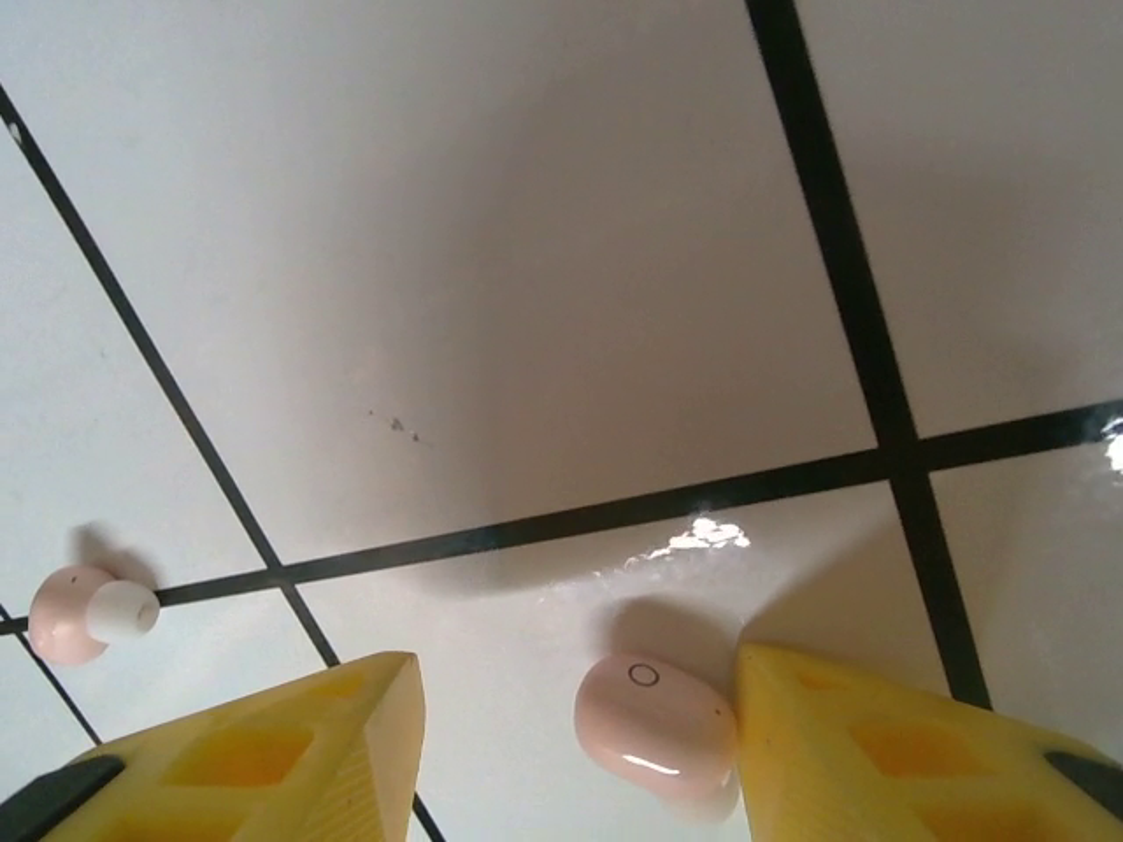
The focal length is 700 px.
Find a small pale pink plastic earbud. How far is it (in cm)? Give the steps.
Location: (88, 609)
Edges: (67, 567), (105, 646)
Size in pixels = √((105 - 67)² + (646 - 567)²) = 88 px
Real size ≈ 1.7 cm
Distance from the camera = focal length · real size / size in pixels = 700 · 1.7 / 88 = 13.5 cm
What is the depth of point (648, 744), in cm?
8.9
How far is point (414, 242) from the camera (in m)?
0.08
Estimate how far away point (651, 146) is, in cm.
6.9
